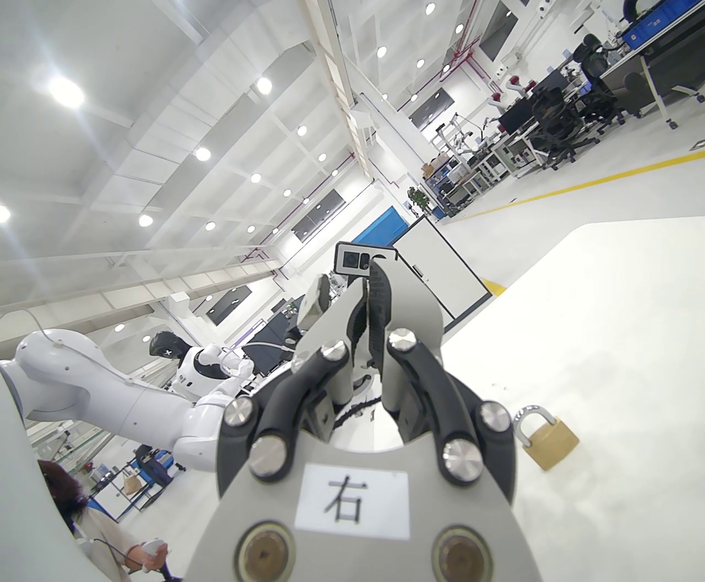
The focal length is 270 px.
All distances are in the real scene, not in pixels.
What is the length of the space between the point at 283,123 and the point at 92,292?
460.3 centimetres

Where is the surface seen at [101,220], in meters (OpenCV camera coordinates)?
(-4.014, -0.852, 3.827)

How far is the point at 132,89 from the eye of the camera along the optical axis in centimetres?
280.0

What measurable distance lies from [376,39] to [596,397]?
21.204 feet

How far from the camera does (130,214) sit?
4115 mm

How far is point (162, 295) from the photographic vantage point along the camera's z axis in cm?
521.3

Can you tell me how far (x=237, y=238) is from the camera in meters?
6.586

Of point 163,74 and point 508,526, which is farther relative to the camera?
point 163,74

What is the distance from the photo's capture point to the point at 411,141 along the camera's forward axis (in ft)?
19.602

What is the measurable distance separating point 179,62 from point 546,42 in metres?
6.436

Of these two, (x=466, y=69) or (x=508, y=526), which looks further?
(x=466, y=69)

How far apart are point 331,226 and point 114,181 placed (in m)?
4.465

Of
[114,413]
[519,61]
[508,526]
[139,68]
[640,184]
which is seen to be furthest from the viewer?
[519,61]

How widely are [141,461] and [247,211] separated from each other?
5.339 m

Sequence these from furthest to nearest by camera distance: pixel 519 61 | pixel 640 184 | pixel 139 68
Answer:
pixel 519 61 → pixel 139 68 → pixel 640 184

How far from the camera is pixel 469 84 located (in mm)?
6315

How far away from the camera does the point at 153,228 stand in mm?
4701

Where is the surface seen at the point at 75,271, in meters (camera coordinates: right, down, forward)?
(-4.543, -0.062, 3.854)

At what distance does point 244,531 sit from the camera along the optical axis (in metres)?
0.053

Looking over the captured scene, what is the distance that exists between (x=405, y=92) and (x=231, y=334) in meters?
7.413

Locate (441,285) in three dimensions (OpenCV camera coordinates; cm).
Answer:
(71.2, 7.8, 226.0)

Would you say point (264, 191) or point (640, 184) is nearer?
point (640, 184)

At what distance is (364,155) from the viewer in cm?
661.5
